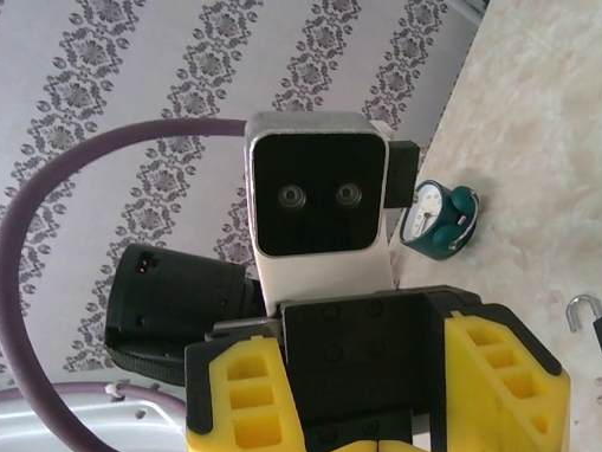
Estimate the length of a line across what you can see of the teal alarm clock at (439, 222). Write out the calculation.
True size ≈ 8.1 cm
Edges: (426, 254), (453, 190)
Size in pixels = sqrt((453 - 426)^2 + (254 - 190)^2) = 69 px
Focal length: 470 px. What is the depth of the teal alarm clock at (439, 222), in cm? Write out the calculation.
Distance = focal length * true size / size in pixels = 470 * 8.1 / 69 = 55.2 cm
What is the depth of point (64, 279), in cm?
64.7
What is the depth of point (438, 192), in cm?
55.1
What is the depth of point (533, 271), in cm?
44.6
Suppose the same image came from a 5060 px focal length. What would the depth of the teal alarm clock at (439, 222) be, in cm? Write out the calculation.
Distance = focal length * true size / size in pixels = 5060 * 8.1 / 69 = 594.0 cm
